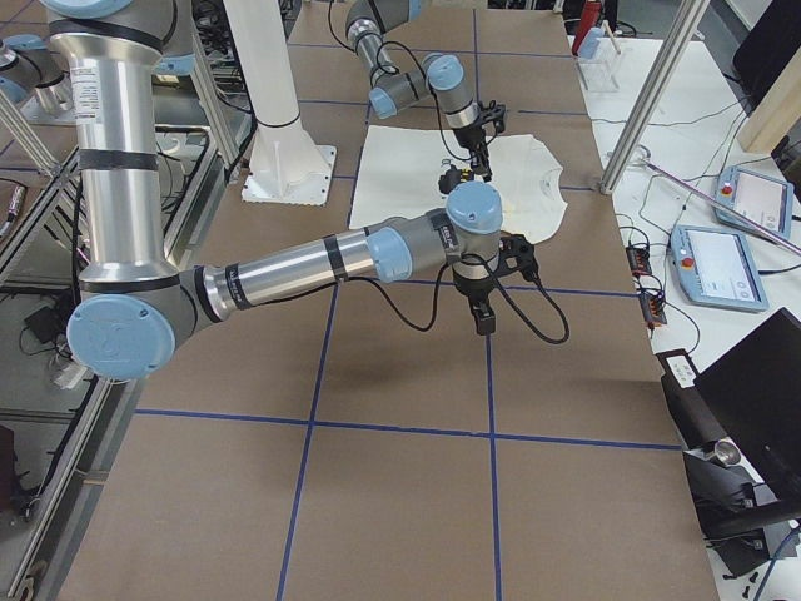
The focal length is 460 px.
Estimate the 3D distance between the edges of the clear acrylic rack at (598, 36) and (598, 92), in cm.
21.2
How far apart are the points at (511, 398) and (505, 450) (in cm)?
12.0
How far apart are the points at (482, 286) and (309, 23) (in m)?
1.853
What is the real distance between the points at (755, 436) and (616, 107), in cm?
144.7
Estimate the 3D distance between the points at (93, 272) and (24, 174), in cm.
131.9
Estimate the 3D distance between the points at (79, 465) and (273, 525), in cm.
126.6
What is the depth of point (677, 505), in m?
0.927
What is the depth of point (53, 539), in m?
1.622
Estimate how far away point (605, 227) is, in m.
1.358
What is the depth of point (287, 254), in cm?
74.5
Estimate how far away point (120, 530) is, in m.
0.899
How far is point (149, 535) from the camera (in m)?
0.894
